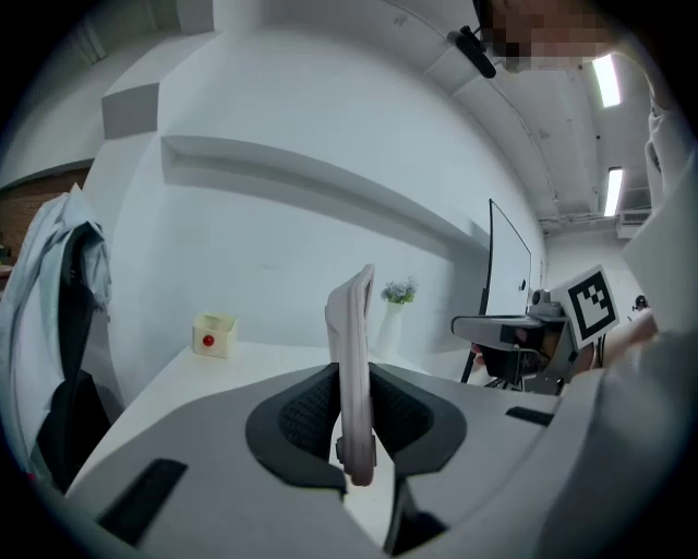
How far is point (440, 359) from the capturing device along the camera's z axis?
3.519 ft

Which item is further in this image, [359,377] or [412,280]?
[412,280]

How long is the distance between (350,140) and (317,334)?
2.881ft

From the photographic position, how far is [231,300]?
0.589 m

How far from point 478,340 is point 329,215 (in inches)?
28.20

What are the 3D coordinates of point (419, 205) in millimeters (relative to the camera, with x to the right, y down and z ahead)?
(349, -366, 738)

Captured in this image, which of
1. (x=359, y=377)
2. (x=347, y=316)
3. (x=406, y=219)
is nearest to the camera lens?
(x=359, y=377)

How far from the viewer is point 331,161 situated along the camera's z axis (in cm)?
55.6

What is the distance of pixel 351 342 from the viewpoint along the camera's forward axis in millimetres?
98

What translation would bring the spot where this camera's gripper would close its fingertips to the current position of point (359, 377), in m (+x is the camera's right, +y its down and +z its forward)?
(-0.002, 0.000, -0.028)

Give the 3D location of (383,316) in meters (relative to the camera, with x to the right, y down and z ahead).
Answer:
(0.184, 0.194, 0.853)

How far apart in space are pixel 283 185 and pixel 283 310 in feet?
1.808

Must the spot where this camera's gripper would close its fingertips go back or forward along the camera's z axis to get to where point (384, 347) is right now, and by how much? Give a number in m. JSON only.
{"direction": "forward", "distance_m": 0.517}

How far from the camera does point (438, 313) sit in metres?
1.026

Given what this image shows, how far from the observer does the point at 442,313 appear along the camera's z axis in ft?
3.411

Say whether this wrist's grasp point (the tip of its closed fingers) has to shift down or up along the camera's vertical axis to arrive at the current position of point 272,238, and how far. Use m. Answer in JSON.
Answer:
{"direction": "up", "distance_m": 0.225}

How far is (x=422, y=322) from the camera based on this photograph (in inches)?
38.16

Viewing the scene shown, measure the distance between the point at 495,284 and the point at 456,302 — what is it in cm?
35.5

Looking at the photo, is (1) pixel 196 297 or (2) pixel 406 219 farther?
(2) pixel 406 219

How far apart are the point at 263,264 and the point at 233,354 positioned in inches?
14.21

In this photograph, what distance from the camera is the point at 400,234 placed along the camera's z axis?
87.6cm

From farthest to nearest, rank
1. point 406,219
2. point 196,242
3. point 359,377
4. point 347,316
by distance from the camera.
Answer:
point 406,219, point 196,242, point 347,316, point 359,377

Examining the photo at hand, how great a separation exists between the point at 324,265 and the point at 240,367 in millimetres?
503

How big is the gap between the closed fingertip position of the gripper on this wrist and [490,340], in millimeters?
159

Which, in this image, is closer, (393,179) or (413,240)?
(393,179)

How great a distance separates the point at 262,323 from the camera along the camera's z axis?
0.638 meters

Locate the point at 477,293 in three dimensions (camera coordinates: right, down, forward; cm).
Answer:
(111.6, 11.8, 121.9)
